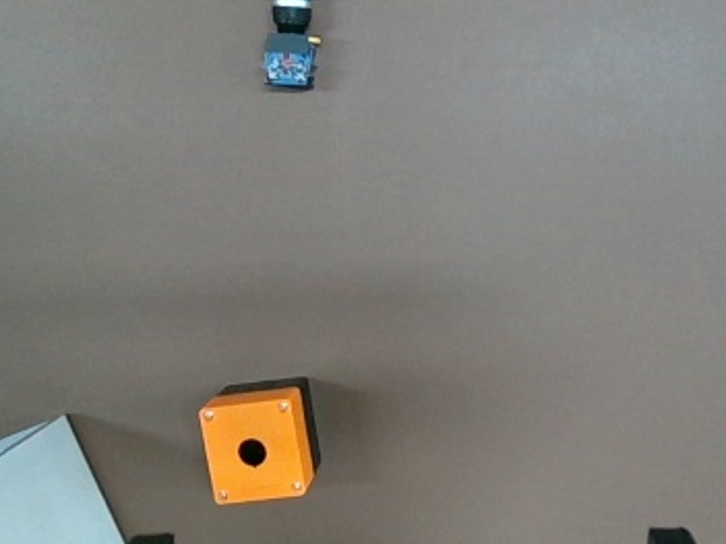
est. distance the point at (174, 296) to the orange box at (259, 445) = 14.6 centimeters
the orange box at (259, 445) distance from lens = 64.8 centimeters
the point at (400, 495) depth = 69.3 centimeters
depth reading for the point at (180, 470) = 71.9 centimeters
distance from the point at (474, 259) to the point at (400, 495) = 21.4 centimeters
distance camera to the point at (174, 296) = 69.5 centimeters
depth of the point at (460, 518) = 68.8 centimeters
depth at the point at (58, 96) = 68.3 centimeters
